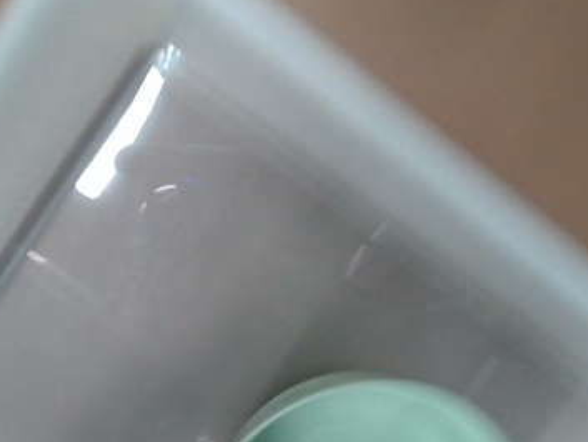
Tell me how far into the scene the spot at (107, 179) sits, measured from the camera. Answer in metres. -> The depth is 0.246m.
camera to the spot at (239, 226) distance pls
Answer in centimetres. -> The spot at (239, 226) sits about 25.4cm away.
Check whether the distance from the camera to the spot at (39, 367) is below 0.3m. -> yes
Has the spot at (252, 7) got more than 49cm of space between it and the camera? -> no
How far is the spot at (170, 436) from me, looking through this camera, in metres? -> Looks like 0.260m.
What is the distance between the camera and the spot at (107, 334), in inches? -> Around 9.9in.
